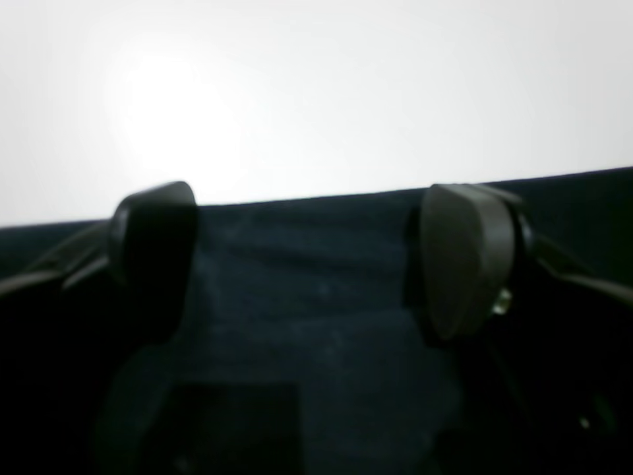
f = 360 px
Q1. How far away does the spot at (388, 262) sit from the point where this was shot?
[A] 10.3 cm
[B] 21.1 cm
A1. [A]

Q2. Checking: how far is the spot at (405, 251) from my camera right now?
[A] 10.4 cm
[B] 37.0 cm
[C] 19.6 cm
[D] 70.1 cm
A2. [A]

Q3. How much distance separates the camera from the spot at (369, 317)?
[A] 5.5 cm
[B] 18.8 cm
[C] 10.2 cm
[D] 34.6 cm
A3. [C]

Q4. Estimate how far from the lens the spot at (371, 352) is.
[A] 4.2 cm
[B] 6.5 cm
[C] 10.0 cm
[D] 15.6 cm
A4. [C]

